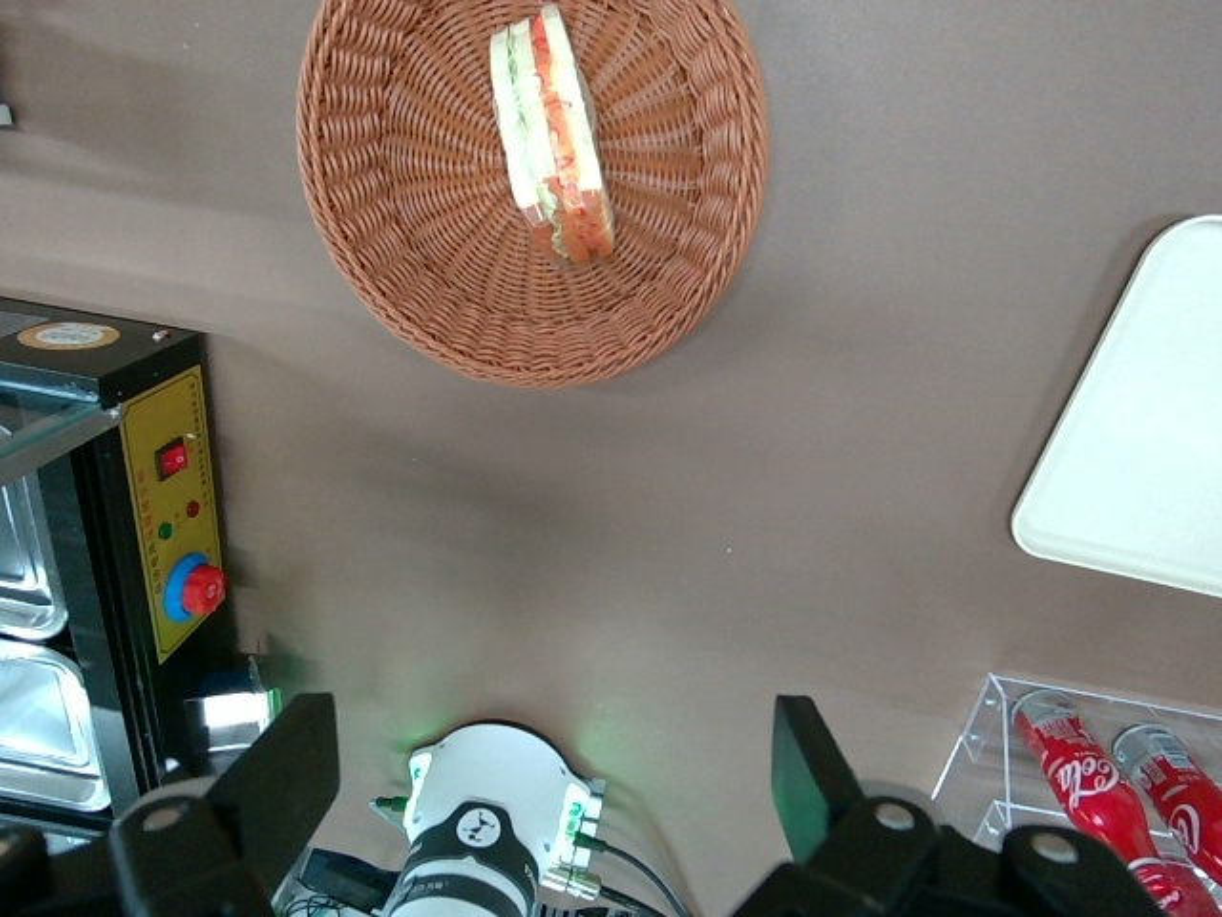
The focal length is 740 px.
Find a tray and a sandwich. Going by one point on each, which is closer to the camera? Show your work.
Tray: at (1146, 440), depth ≈ 54.4 cm
Sandwich: at (550, 136), depth ≈ 40.3 cm
Depths: 40.3 < 54.4
Closer: sandwich
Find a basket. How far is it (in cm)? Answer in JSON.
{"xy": [401, 230], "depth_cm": 52.5}
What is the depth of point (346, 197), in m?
0.490
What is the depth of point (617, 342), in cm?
51.4
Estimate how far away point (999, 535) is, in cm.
59.2
